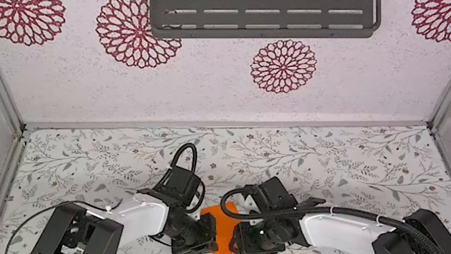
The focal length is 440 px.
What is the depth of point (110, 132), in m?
1.23
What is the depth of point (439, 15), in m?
1.03
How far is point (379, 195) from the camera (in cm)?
109.4
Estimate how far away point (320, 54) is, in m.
1.12
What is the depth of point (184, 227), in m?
0.86
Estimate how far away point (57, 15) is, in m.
1.02
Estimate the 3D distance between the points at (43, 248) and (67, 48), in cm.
67.8
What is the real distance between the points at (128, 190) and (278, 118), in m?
0.48
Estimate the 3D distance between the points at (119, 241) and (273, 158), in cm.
66.8
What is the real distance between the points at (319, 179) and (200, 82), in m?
0.40
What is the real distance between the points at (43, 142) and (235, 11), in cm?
62.6
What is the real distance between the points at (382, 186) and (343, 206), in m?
0.13
